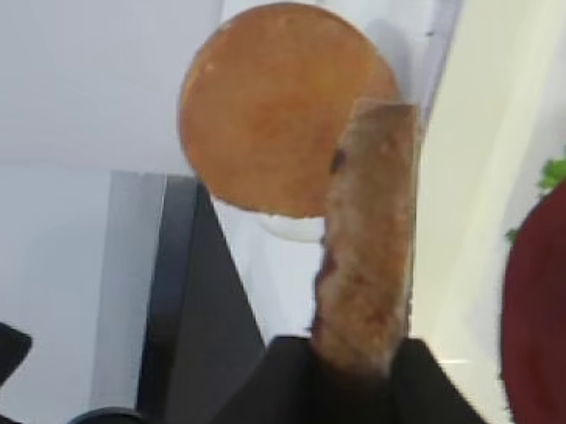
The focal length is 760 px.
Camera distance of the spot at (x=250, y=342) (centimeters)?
Around 62.0 centimeters.

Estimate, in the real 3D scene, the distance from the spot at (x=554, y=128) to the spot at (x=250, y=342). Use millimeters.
The distance is about 423 millimeters.

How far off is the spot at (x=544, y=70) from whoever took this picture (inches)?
Depth: 9.5 inches.

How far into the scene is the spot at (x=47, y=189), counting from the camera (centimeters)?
Approximately 96.4 centimeters.

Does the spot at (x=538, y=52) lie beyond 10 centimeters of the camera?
Yes.

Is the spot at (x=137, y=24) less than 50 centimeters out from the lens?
No.

